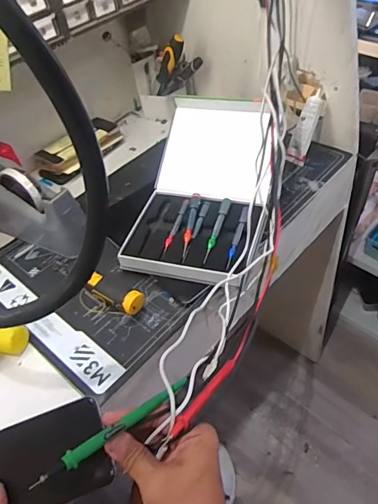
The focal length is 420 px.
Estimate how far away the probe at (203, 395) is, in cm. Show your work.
Opposite edges: (231, 359), (170, 438)
Real size ≈ 9.2 cm
Size in the image = √((231 − 170)² + (438 − 359)²) = 100 px
Depth = focal length × real size ÷ size in the image = 420 × 9.2 ÷ 100 = 38.6 cm
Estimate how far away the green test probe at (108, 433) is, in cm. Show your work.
Opposite edges: (28, 490), (185, 377)
Real size ≈ 15.9 cm
Size in the image = √((185 − 28)² + (490 − 377)²) = 193 px
Depth = focal length × real size ÷ size in the image = 420 × 15.9 ÷ 193 = 34.6 cm
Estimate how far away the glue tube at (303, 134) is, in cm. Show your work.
Opposite edges: (318, 93), (293, 163)
Real size ≈ 13.1 cm
Size in the image = √((318 − 293)² + (163 − 93)²) = 74 px
Depth = focal length × real size ÷ size in the image = 420 × 13.1 ÷ 74 = 74.4 cm
